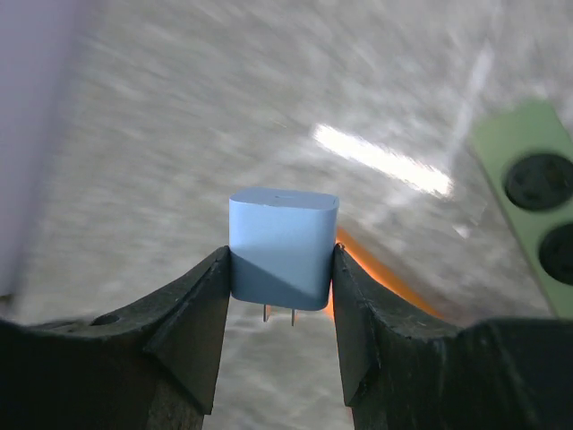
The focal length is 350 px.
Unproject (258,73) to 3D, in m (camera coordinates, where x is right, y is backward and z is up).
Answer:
(-0.031, -0.313, 0.124)

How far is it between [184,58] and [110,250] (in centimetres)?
23.3

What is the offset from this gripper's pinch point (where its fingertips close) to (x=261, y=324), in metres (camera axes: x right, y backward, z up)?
(-0.023, -0.167, -0.082)

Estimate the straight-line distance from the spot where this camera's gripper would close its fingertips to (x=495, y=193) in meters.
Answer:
0.143

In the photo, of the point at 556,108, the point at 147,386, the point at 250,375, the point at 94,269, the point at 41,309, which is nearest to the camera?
the point at 147,386

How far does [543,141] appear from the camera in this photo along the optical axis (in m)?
0.194

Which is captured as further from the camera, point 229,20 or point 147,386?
point 229,20

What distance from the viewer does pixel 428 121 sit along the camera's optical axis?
0.249 m

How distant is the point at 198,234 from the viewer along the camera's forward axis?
34.9 centimetres

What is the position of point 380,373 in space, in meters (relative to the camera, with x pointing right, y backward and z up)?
(0.016, -0.064, -0.029)

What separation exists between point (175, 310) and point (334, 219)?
67 millimetres

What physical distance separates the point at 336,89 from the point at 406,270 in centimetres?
15.1

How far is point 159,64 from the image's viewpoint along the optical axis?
0.369m

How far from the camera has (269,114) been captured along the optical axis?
309 mm

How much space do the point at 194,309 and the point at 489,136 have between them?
19.5 centimetres

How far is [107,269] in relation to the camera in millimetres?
414

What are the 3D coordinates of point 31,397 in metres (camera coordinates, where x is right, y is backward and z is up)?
(-0.032, -0.042, -0.022)

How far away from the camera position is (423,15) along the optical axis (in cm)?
24.9

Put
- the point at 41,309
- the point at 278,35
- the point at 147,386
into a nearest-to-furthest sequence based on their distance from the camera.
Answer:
the point at 147,386
the point at 278,35
the point at 41,309

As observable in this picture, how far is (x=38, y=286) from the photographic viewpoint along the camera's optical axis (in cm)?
48.7

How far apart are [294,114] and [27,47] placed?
1.326ft

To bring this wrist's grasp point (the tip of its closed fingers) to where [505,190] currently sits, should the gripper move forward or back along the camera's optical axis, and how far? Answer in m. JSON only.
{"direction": "forward", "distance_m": 0.054}

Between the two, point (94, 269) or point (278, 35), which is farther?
point (94, 269)

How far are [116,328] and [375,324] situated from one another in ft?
0.167

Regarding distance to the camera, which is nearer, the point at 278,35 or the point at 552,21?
the point at 552,21

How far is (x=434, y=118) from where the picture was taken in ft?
0.811

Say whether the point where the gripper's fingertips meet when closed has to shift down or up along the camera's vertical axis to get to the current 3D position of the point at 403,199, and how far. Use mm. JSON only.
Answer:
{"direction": "up", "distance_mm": 29}
